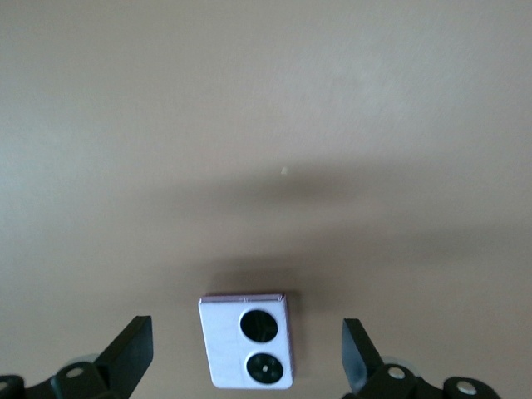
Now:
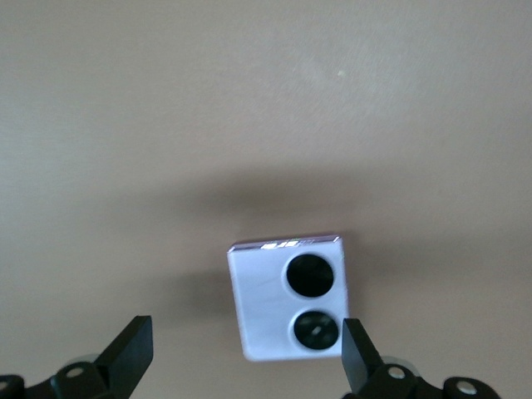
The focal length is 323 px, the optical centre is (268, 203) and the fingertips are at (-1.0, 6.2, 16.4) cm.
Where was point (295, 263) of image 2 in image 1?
[247, 315]
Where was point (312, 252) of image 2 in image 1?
[261, 308]
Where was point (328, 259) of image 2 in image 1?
[273, 315]
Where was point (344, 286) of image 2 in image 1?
[286, 335]
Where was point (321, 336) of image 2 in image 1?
[269, 373]
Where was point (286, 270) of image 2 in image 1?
[240, 321]
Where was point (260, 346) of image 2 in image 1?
[222, 377]
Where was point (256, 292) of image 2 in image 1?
[219, 335]
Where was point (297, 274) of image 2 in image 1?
[249, 324]
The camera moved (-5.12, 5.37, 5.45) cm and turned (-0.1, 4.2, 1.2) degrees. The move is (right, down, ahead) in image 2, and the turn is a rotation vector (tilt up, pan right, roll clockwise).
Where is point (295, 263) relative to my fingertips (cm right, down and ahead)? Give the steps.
Match in image 1: (247, 315)
Lens distortion: small
Without the rotation = (247, 315) rotated by (0.1, -4.2, -1.2) degrees = (225, 316)
Parallax in x = 225 - 295 = -70 px
Pixels from centre = 225 - 268 = -43 px
Depth = (focal length * move right - pixels from centre * move ahead) / parallax = (323 * (-5.12) - (-43) * 5.45) / (-70) = (-1653.76 - (-234.35)) / (-70) = -1419.41 / (-70) = 20.3 cm
Right of the camera = (x - centre x) * depth / focal length = (295 - 268) * 20.3 / 323 = 1.7 cm
Down from the camera = (y - centre y) * depth / focal length = (263 - 203) * 20.3 / 323 = 3.8 cm
Offset = (right, down, depth) - fingertips = (1.7, 3.8, 20.3) - (-1.0, 6.2, 16.4) = (2.7, -2.4, 3.9) cm
Would the fingertips close on that exact spot? no
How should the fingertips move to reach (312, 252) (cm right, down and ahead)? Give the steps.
Match in image 1: (261, 308)
Lens distortion: small
Without the rotation = (261, 308) rotated by (0.1, -4.2, -1.2) degrees = (239, 308)
Parallax in x = 239 - 312 = -73 px
Pixels from centre = 239 - 268 = -29 px
Depth = (focal length * move right - pixels from centre * move ahead) / parallax = (323 * (-5.12) - (-29) * 5.45) / (-73) = (-1653.76 - (-158.05)) / (-73) = -1495.71 / (-73) = 20.5 cm
Right of the camera = (x - centre x) * depth / focal length = (312 - 268) * 20.5 / 323 = 2.8 cm
Down from the camera = (y - centre y) * depth / focal length = (252 - 203) * 20.5 / 323 = 3.1 cm
Offset = (right, down, depth) - fingertips = (2.8, 3.1, 20.5) - (-1.0, 6.2, 16.4) = (3.8, -3.1, 4.1) cm
Would the fingertips close on that exact spot? no
